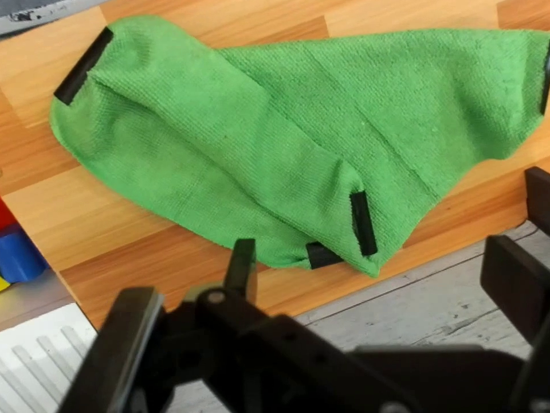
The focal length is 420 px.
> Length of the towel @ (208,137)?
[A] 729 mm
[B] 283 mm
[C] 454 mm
[B] 283 mm
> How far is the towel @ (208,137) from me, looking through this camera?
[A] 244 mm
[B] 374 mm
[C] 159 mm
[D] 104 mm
[A] 244 mm
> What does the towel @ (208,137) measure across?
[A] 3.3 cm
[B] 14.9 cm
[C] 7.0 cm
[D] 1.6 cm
[B] 14.9 cm
